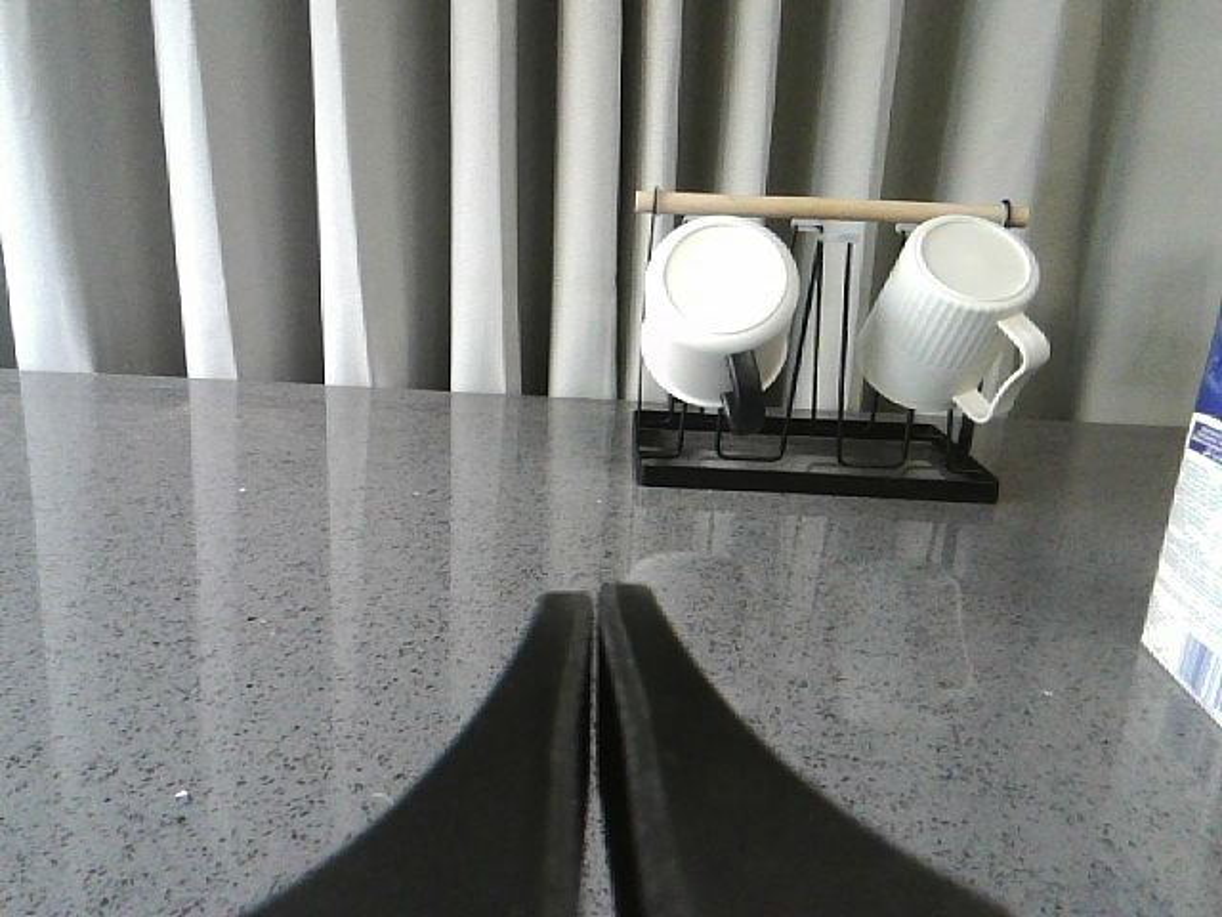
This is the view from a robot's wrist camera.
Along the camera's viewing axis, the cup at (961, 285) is 52cm out.
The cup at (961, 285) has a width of 10cm.
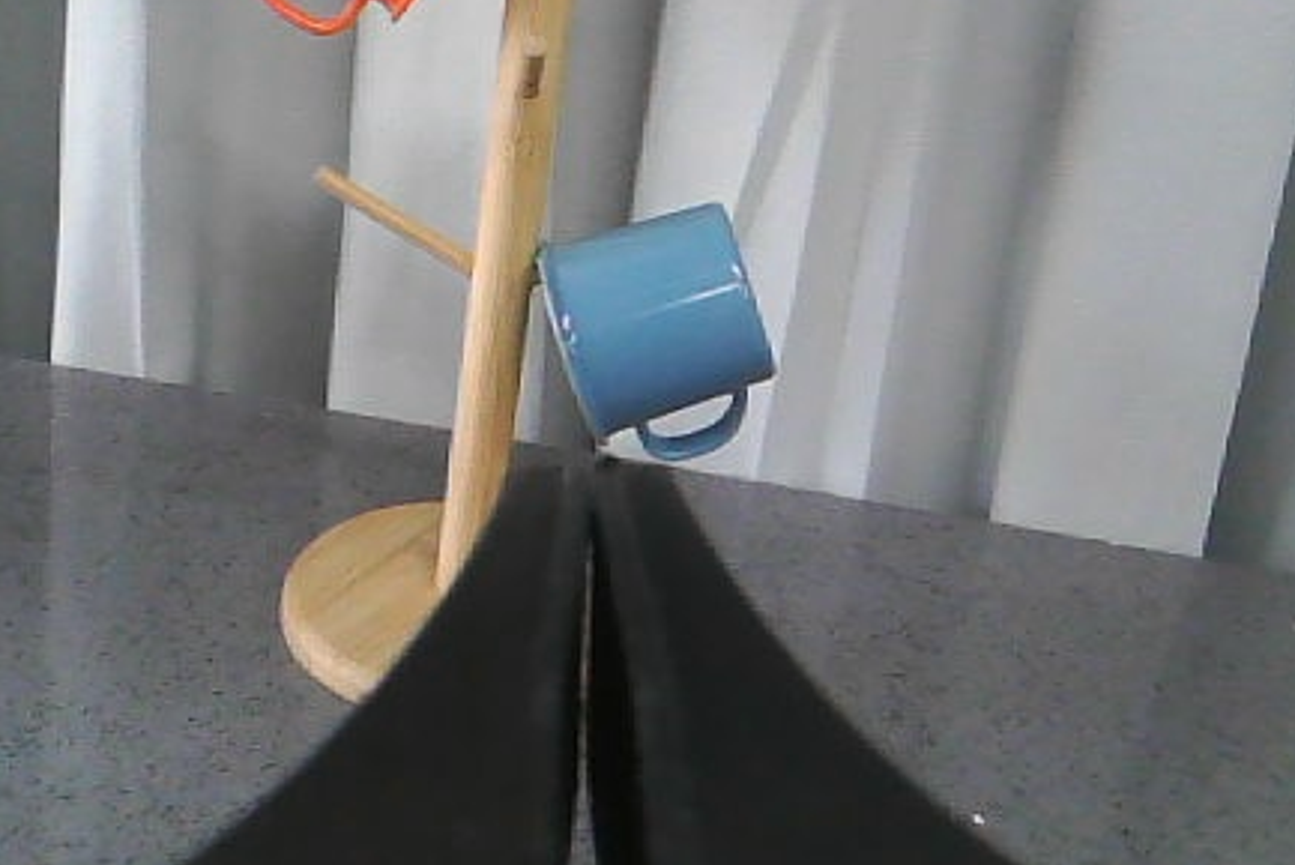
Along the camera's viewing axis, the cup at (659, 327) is 49cm out.
